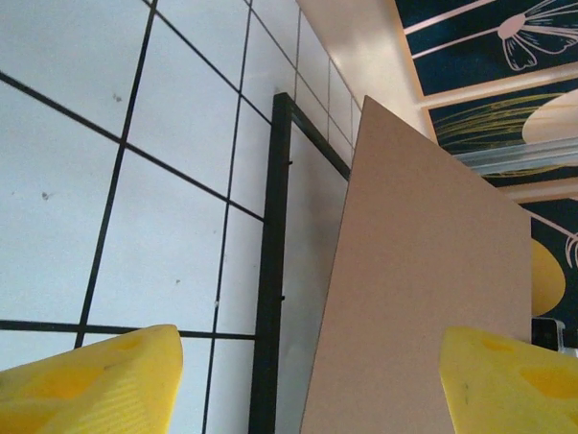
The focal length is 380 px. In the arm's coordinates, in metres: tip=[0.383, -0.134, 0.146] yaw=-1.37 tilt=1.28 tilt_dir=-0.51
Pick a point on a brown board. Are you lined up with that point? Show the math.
Brown board: at (433, 256)
Where the gripper would land if lowered straight down: left of the image
Offset right in the image ≈ 0.287 m
Offset up in the image ≈ 0.079 m
Image right, in the arm's axes = (cos(yaw), sin(yaw)) = (cos(-1.37), sin(-1.37)) = (0.199, -0.980)
Image up, in the arm's axes = (-sin(yaw), cos(yaw)) = (0.980, 0.199)
Move = offset right × image right + offset up × image up = 0.287 × (0.199, -0.980) + 0.079 × (0.980, 0.199) = (0.135, -0.266) m
New position = tip + move = (0.383, -0.134) + (0.135, -0.266) = (0.518, -0.400) m
Distance to move = √(0.135² + (-0.266)²) = 0.298 m
Lined up (within 0.02 m)? 0.298 ≥ 0.02, so no
